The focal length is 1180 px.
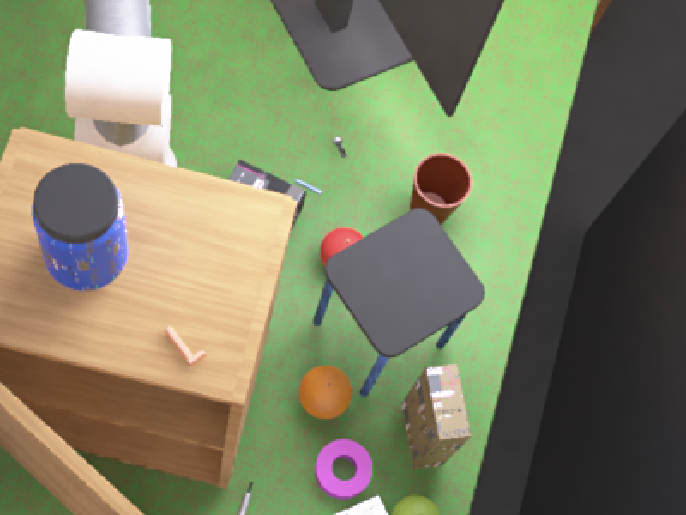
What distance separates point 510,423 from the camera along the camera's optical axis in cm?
237.9

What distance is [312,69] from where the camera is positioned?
65.43 inches

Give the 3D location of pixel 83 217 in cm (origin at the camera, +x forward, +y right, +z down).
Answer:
(98.1, -21.7, -3.4)

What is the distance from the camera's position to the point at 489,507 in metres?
2.31

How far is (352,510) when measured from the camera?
124.9cm

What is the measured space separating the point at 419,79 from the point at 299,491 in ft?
2.02

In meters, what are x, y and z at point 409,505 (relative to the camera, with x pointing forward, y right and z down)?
(1.412, 0.079, 0.296)

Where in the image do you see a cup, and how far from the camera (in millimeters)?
(439, 186), 1602 millimeters

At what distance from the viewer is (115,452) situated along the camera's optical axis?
1429 mm

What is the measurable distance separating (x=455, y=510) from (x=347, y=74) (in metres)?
0.62

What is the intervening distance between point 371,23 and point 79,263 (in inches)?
31.95

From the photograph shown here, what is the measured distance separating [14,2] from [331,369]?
0.70m

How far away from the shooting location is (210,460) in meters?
1.44

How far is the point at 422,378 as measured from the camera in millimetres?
1380

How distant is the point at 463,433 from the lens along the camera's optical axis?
52.57 inches
